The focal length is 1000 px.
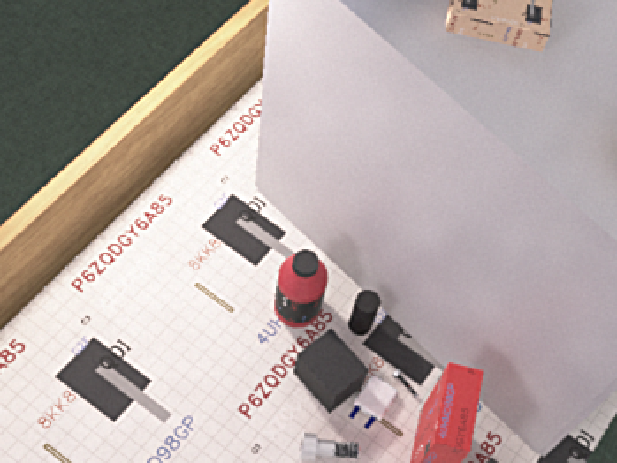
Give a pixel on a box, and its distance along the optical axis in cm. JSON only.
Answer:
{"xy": [501, 2], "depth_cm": 88.6}

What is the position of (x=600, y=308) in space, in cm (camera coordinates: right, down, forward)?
(26.5, 7.0, 89.0)

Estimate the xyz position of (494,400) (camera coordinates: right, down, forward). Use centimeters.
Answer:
(22.0, 20.1, 117.5)

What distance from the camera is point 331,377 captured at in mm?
1140

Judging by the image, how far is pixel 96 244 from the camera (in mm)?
1260

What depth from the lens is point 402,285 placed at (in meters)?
1.168

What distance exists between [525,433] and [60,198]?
603 mm

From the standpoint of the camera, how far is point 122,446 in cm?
114.7

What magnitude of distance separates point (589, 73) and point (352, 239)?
39.2 centimetres

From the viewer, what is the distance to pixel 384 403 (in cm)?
117.9

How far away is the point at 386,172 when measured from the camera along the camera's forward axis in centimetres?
103.1

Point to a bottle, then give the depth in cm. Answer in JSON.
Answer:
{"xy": [301, 288], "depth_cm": 114.7}

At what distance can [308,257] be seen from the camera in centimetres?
113.5

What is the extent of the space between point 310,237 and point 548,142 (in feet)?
1.587

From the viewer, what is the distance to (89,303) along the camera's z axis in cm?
122.4
